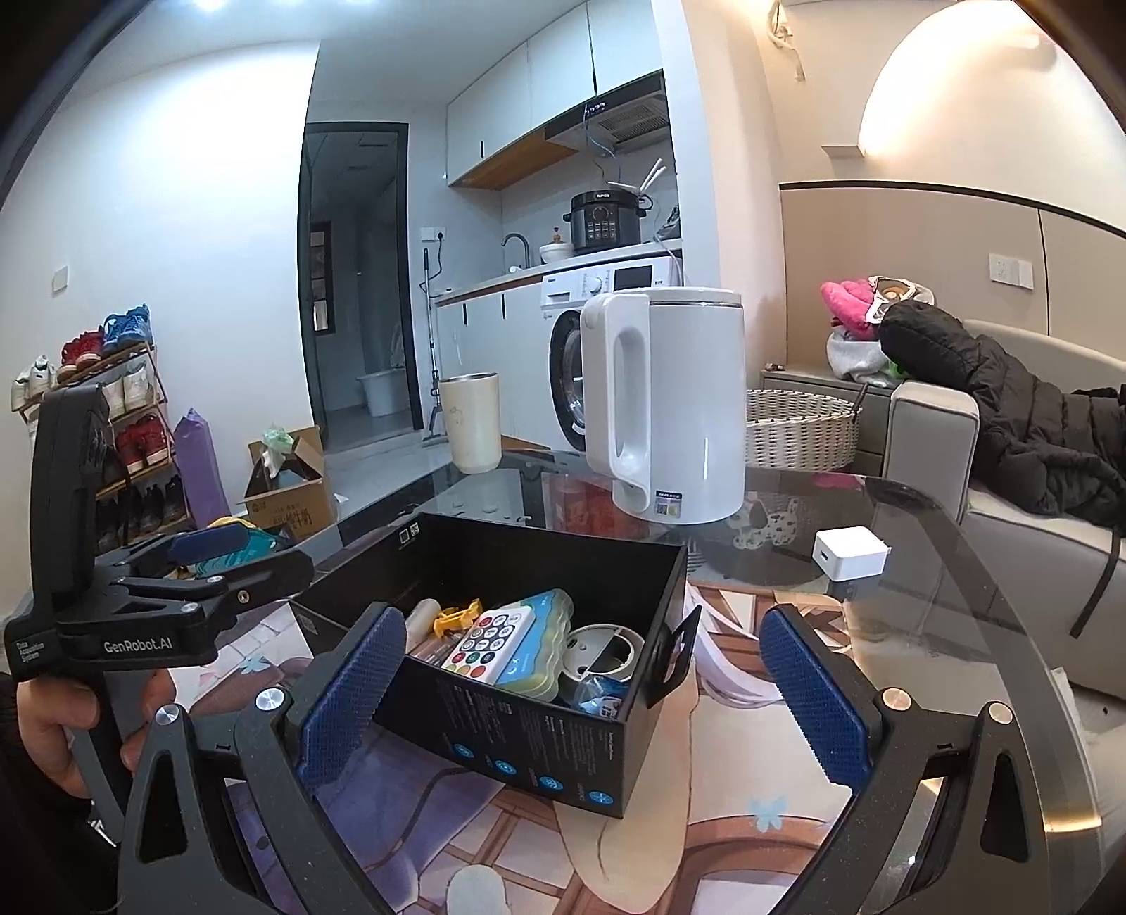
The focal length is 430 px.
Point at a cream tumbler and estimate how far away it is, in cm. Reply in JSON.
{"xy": [471, 398], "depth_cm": 53.5}
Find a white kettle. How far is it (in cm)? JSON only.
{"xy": [662, 354], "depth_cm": 36.3}
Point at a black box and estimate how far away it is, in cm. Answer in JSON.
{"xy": [553, 751], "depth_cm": 13.5}
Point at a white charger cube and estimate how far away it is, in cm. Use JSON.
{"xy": [846, 554], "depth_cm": 28.9}
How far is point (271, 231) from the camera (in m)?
1.179
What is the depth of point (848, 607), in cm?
26.1
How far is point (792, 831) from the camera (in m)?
0.122
